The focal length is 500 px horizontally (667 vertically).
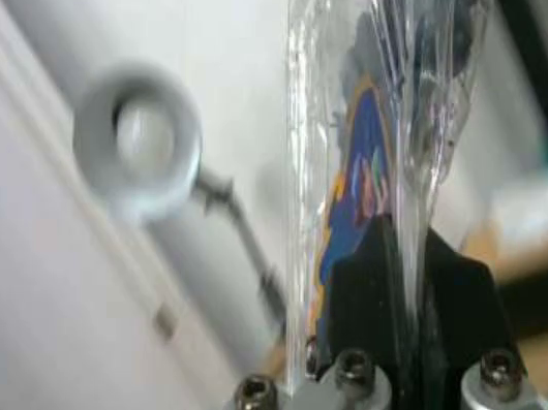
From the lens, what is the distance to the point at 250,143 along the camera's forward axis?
87.2cm

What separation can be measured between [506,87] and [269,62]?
403 millimetres

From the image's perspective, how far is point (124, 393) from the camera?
3.146 feet

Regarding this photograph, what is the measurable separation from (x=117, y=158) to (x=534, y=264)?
1.452 feet

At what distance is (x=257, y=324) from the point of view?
1078 millimetres

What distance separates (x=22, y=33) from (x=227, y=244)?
453 mm

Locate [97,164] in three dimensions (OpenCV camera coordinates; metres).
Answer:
(-0.180, -0.030, 0.557)

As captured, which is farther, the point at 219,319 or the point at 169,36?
the point at 219,319

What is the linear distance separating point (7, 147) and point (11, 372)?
34.3cm

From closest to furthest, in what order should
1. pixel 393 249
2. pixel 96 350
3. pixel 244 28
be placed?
pixel 393 249 → pixel 244 28 → pixel 96 350

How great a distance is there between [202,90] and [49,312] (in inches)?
16.96

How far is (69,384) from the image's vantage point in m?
1.03

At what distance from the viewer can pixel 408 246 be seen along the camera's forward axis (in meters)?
0.12

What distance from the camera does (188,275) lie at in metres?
1.15

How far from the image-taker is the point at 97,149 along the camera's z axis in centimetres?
55.3

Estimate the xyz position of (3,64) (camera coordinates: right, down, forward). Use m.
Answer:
(-0.451, -0.177, 0.937)

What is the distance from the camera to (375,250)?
0.12 m

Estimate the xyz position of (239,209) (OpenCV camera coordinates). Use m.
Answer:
(-0.055, 0.007, 0.860)

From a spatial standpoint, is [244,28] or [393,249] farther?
[244,28]

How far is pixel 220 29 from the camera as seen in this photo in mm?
828

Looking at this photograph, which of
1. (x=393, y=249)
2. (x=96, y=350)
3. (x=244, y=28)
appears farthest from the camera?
(x=96, y=350)

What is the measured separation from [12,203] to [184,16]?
0.41 m

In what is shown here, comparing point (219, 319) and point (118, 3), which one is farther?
point (219, 319)
